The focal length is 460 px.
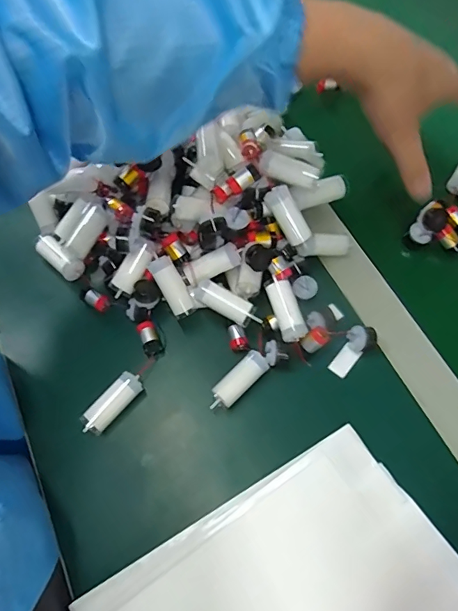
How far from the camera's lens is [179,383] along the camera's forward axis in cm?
38.7

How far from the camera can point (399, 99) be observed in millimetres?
337

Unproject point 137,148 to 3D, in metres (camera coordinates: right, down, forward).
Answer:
(-0.065, -0.111, 0.326)

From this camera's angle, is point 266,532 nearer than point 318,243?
Yes

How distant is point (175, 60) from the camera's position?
27.4 cm

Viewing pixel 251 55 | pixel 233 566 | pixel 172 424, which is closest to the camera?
pixel 251 55

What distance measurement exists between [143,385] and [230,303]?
99 mm

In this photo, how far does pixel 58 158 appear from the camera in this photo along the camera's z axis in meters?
0.302

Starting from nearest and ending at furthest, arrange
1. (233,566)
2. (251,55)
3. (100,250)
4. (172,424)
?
1. (251,55)
2. (233,566)
3. (172,424)
4. (100,250)

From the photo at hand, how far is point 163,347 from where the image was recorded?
0.399 meters

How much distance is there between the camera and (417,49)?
12.92 inches

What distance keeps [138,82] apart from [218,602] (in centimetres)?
34.9

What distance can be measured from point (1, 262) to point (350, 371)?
0.346 meters

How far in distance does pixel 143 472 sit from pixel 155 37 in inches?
11.81

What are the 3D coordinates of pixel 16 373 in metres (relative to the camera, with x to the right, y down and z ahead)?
(-0.180, 0.058, 0.392)

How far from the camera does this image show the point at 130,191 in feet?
1.359

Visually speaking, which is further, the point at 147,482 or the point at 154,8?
the point at 147,482

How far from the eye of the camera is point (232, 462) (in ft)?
1.173

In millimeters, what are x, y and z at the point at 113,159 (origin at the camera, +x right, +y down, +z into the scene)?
(-84, -106, 336)

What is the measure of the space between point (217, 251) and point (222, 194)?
0.047 metres

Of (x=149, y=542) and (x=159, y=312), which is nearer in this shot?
(x=149, y=542)

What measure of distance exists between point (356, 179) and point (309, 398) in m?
0.328

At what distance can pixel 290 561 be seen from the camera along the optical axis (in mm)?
330
